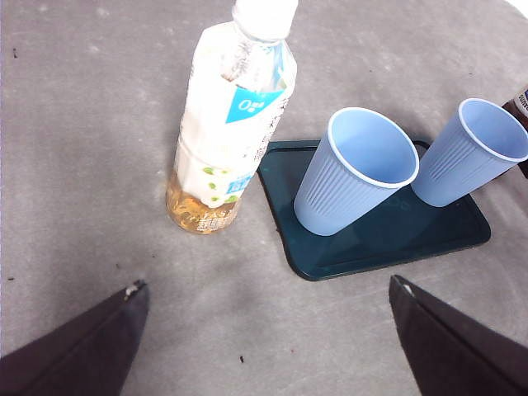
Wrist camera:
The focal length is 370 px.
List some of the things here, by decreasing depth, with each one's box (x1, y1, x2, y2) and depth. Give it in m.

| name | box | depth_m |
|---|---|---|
| dark green tray | [258, 140, 491, 280] | 0.410 |
| light blue cup | [412, 98, 528, 207] | 0.357 |
| light blue cup | [294, 107, 419, 236] | 0.352 |
| clear plastic bottle | [167, 0, 297, 234] | 0.202 |

